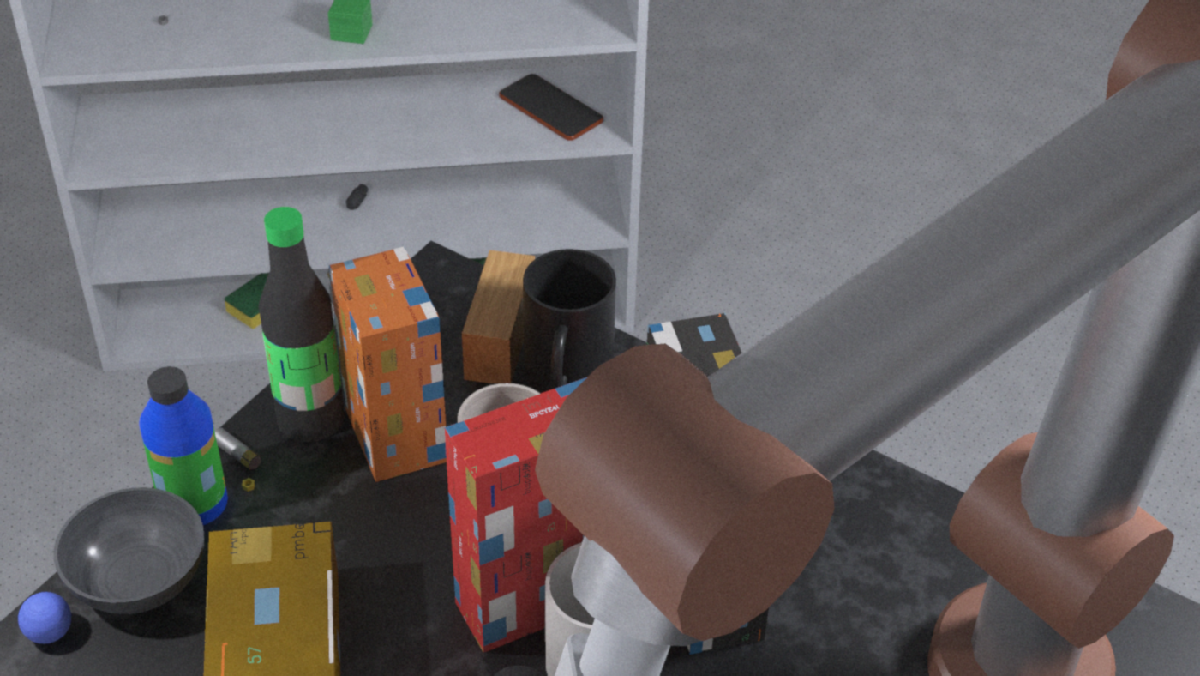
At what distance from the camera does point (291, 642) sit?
1312 millimetres

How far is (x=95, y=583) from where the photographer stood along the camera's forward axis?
141.9 centimetres

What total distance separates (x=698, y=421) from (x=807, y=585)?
0.60 meters

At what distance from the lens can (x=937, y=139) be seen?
124.77 inches

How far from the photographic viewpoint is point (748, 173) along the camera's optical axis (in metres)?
3.09

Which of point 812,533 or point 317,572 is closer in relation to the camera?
point 812,533

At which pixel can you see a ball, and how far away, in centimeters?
[45,618], 135.8 centimeters

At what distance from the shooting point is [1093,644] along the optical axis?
4.457 feet

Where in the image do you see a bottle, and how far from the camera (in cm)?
(299,335), 145.2 cm

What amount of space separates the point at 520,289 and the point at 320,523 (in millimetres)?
318

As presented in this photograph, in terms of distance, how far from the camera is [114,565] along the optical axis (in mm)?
1435

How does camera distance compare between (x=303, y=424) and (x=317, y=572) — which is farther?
(x=303, y=424)

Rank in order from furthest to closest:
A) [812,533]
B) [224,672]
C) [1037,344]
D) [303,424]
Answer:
1. [1037,344]
2. [303,424]
3. [224,672]
4. [812,533]

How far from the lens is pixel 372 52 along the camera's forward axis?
238.3 centimetres

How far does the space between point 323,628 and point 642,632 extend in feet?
1.59

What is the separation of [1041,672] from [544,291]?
55.3 cm

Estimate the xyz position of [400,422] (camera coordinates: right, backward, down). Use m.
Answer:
(-0.167, -1.471, 0.071)

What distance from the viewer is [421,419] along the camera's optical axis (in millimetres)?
1478

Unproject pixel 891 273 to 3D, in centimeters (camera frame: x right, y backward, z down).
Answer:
(15.4, -92.9, -3.4)
